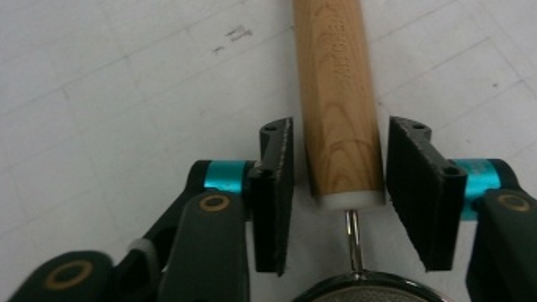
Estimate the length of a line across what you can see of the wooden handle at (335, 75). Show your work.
Actual size ≈ 2.1 cm
Edges: (300, 79), (370, 72)
Size in the image = √((370 − 300)² + (79 − 72)²) = 70 px
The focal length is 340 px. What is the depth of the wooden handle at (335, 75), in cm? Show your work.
Depth = focal length × actual size / size in the image = 340 × 2.1 / 70 = 10.2 cm
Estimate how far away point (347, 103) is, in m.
0.096
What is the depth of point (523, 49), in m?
0.123
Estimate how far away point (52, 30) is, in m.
0.126
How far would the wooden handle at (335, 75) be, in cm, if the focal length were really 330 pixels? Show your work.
Depth = focal length × actual size / size in the image = 330 × 2.1 / 70 = 9.9 cm
